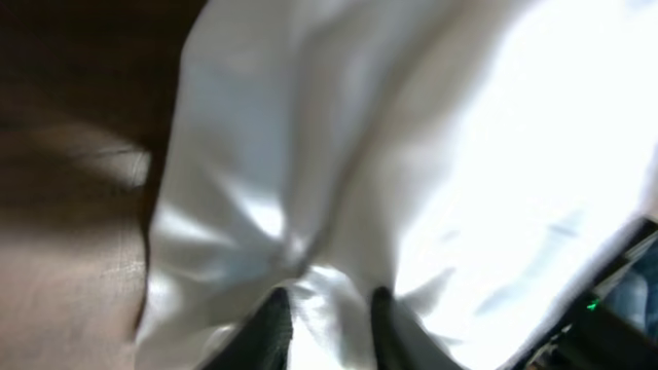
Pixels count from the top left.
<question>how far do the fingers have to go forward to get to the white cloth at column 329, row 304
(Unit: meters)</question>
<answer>It's 0.01 meters.</answer>
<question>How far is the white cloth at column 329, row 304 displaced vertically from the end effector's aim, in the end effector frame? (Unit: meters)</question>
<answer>I'd say 0.01 meters down.</answer>
